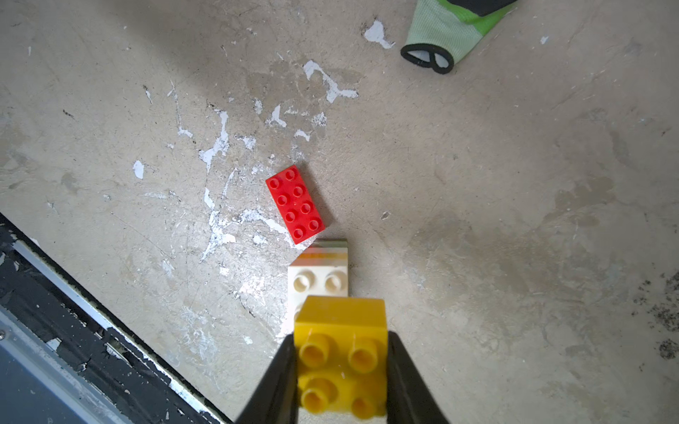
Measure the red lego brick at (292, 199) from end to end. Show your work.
Physical span ≈ 6.3 cm
Edges: (280, 172), (310, 236)
Span in pixels = √((310 - 280)² + (236 - 172)²) = 71 px
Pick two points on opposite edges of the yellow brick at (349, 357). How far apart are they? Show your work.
Physical span ≈ 2.9 cm
Edges: (297, 356), (386, 358)
Span in pixels = √((386 - 297)² + (358 - 356)²) = 89 px
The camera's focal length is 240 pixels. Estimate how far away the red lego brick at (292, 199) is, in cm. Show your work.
Depth = focal length × physical span / span in pixels = 240 × 6.3 / 71 = 21.3 cm
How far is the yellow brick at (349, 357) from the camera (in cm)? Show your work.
Depth = focal length × physical span / span in pixels = 240 × 2.9 / 89 = 7.8 cm
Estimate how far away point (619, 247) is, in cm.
23.3
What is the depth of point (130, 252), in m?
0.246
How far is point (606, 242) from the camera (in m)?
0.233
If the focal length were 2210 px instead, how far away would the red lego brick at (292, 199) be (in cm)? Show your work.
Depth = focal length × physical span / span in pixels = 2210 × 6.3 / 71 = 196.1 cm
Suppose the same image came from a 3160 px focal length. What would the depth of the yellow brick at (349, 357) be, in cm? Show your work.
Depth = focal length × physical span / span in pixels = 3160 × 2.9 / 89 = 103.0 cm
